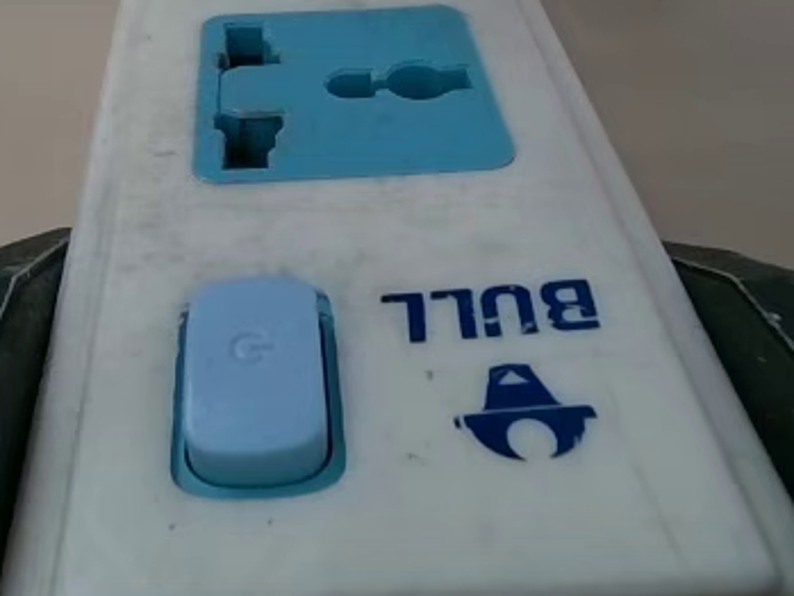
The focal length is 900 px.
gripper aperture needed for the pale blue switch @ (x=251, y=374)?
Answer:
approximately 1.0 centimetres
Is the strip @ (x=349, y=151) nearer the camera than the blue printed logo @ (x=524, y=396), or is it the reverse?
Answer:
the blue printed logo
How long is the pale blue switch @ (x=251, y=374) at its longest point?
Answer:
approximately 1.6 centimetres
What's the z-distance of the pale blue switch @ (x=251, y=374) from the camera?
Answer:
approximately 6.6 centimetres
